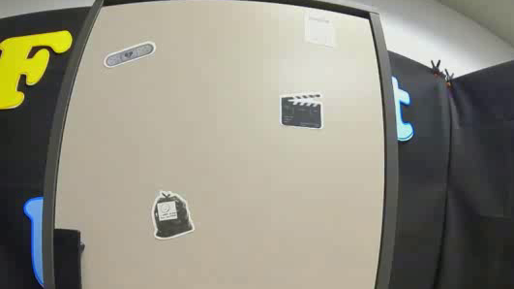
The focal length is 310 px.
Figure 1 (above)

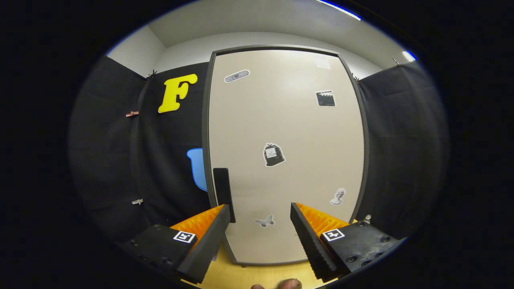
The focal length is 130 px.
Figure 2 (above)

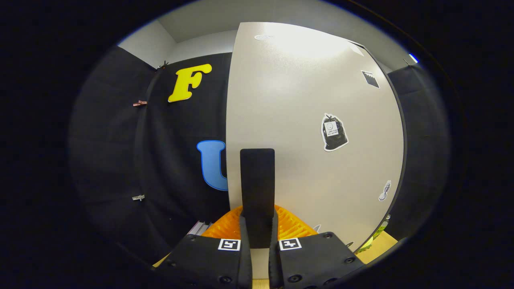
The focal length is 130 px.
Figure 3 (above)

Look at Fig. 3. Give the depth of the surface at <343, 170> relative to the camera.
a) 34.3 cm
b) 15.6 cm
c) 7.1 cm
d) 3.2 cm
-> b
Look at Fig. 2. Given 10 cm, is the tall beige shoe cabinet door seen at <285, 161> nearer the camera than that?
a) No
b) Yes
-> a
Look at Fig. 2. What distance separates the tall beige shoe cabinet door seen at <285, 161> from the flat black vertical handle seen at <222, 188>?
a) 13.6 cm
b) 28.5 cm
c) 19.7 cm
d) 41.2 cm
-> a
